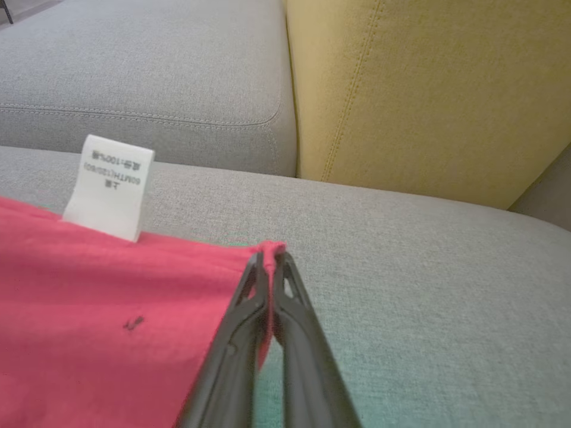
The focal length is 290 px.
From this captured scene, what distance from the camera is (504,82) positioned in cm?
29.6

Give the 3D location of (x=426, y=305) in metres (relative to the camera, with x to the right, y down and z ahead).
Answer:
(0.084, 0.054, 0.175)

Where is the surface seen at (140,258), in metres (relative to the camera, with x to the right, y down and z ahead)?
(-0.079, 0.024, 0.152)

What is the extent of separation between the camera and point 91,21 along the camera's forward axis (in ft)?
1.642

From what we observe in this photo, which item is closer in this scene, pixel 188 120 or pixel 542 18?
pixel 542 18

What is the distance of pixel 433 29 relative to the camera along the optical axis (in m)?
0.269

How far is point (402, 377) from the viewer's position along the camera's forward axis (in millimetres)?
139

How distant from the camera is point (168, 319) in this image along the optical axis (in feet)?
0.467

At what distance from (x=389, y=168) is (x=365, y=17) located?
15.9cm

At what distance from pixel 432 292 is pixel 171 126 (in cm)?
34.7

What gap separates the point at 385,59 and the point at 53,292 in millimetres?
322

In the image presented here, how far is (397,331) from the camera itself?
0.157 m

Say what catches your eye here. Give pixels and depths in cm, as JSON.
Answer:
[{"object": "white label", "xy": [110, 186], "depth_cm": 15.9}, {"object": "red fabric", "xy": [34, 308], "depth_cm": 13.8}]

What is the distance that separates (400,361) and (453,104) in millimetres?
272

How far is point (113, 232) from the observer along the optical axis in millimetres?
162

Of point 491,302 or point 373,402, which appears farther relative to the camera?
point 491,302

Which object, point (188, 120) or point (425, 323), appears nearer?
point (425, 323)

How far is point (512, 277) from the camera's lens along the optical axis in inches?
8.30
